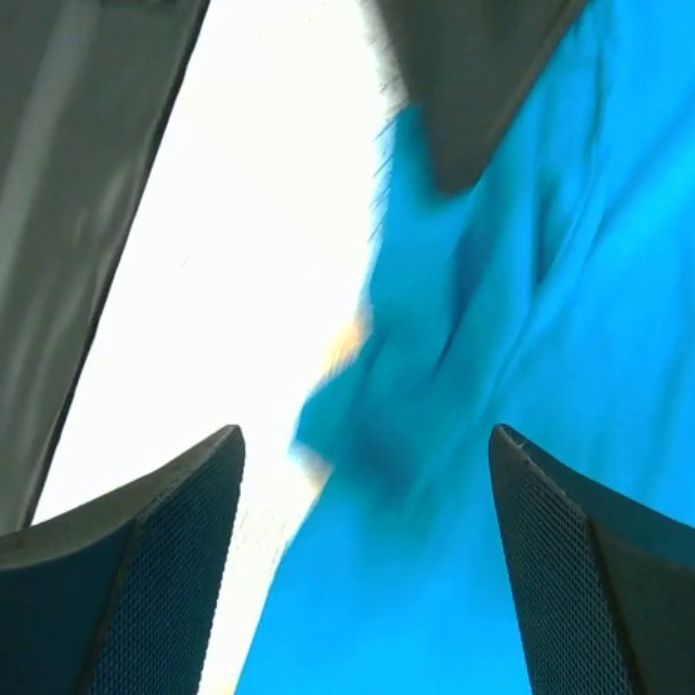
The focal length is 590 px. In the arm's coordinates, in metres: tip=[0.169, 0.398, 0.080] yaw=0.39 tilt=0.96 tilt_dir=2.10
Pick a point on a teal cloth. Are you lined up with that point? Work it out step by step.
Teal cloth: pixel (628, 297)
Spot straight below the gripper: (399, 429)
Error right in the image ~ 0.079 m
Error up in the image ~ 0.045 m
Image right, in the arm's axes = (cos(yaw), sin(yaw)) = (cos(0.39), sin(0.39)) = (0.925, 0.380)
Image up, in the arm's axes = (-sin(yaw), cos(yaw)) = (-0.380, 0.925)
Move = error right * image right + error up * image up = 0.079 * (0.925, 0.380) + 0.045 * (-0.380, 0.925) = (0.056, 0.072) m
Target = tip + move = (0.169, 0.398) + (0.056, 0.072) = (0.225, 0.470) m
Distance to move = sqrt(0.056**2 + 0.072**2) = 0.091 m
Lined up (within 0.02 m)? 0.091 >= 0.02, so no
